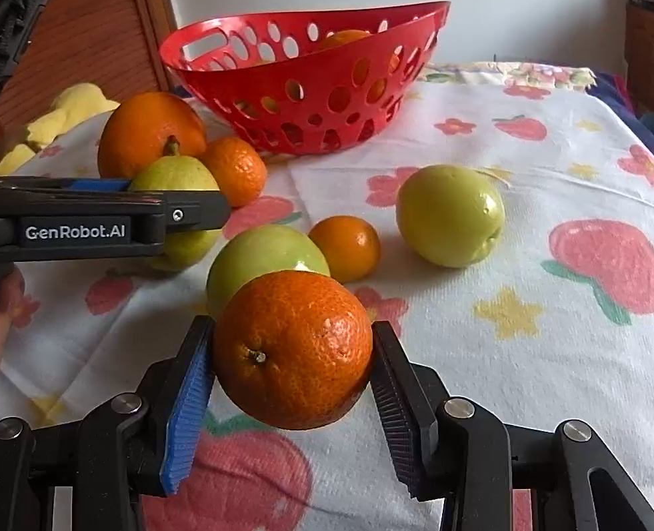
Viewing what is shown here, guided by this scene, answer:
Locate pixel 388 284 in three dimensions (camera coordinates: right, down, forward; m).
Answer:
(0.030, 0.009, 0.200)

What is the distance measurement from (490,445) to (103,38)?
1.31 metres

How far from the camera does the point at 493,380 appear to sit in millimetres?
152

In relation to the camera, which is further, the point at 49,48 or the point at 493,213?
the point at 49,48

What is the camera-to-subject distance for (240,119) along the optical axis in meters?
0.27

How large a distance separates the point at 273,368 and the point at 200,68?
332 millimetres

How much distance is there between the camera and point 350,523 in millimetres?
118

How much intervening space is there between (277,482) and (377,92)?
236 millimetres

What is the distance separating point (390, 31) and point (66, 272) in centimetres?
25.4

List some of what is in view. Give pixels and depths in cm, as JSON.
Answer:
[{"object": "pear", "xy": [175, 178], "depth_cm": 19.7}, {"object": "mandarin", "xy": [293, 348], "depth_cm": 9.7}]

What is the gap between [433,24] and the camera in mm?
226

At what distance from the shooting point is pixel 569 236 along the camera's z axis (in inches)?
8.11

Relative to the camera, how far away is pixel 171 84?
4.272 ft

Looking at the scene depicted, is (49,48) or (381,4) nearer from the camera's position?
(49,48)

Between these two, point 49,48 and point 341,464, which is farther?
point 49,48

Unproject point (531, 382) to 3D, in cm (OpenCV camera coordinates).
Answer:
(8.3, 4.9, 14.8)

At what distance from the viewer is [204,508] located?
0.408 feet

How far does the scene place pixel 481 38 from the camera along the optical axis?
1753 mm
